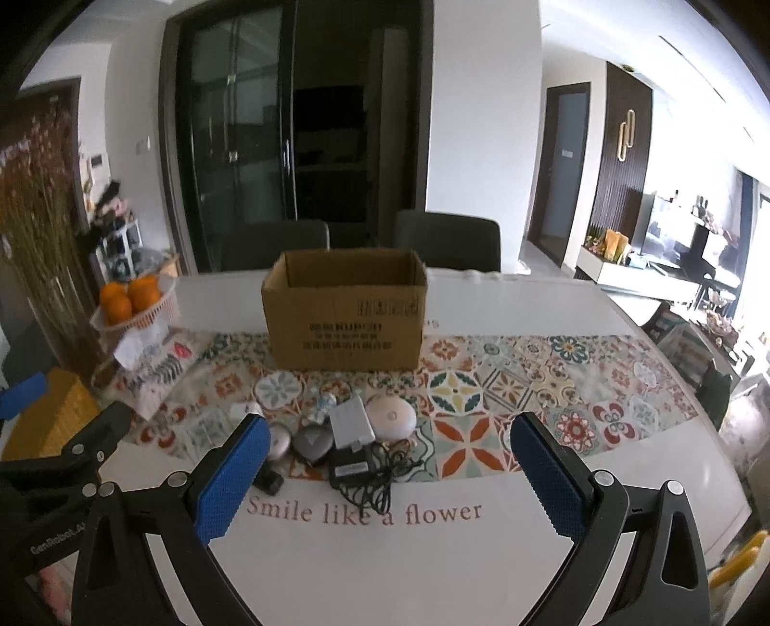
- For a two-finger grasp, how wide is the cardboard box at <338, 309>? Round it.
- Probably around 23 centimeters.
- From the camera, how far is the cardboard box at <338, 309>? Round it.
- About 40 centimeters.
